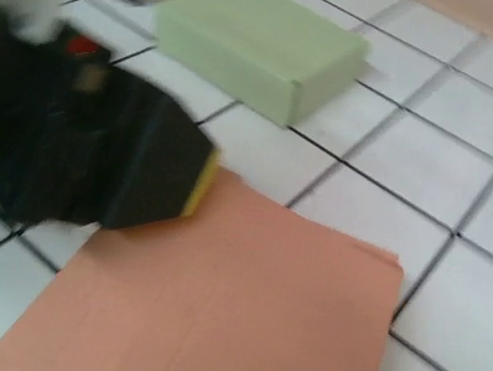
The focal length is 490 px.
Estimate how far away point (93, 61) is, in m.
0.166
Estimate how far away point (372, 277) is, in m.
0.254
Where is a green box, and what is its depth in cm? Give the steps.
Location: (263, 47)
Edges: (169, 0), (340, 91)
Span in the image = sqrt((340 - 169)^2 + (91 - 0)^2) = 194 px
Real span: about 15.9 cm
Depth = focal length * real span / span in the image = 490 * 15.9 / 194 = 40.2 cm
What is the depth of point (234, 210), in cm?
24.3
